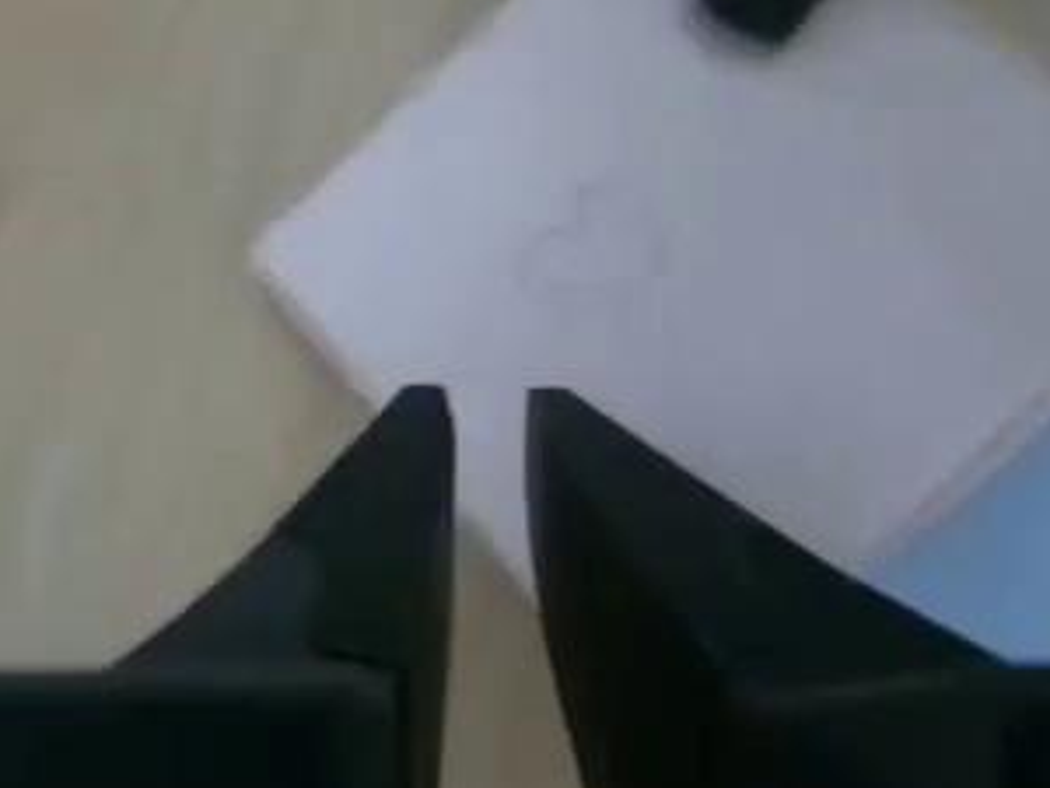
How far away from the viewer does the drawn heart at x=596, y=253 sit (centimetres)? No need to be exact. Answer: 13 cm
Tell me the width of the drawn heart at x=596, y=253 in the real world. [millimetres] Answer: 16 mm
